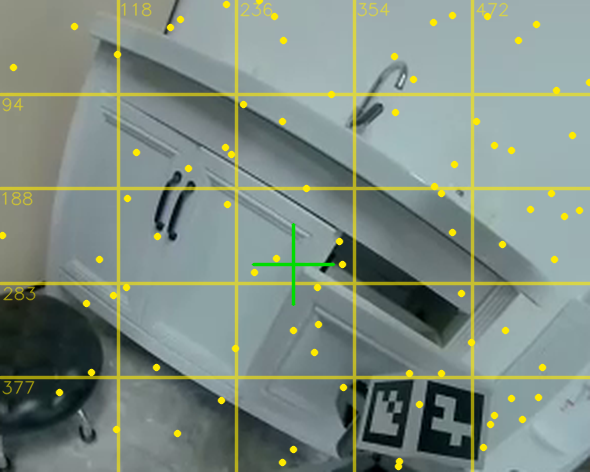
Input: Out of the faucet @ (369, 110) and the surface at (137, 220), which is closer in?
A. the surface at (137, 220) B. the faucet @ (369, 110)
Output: A
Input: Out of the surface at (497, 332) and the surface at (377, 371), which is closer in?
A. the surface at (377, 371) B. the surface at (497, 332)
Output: A
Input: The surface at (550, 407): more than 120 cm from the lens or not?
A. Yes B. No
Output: B
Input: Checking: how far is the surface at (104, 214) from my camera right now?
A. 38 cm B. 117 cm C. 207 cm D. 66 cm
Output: D
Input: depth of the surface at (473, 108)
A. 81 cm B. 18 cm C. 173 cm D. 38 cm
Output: A
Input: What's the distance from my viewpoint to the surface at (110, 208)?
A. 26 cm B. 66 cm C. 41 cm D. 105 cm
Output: B
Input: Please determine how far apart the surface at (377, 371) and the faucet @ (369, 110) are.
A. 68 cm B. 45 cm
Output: A
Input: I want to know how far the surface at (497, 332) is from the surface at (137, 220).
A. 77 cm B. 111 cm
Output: B
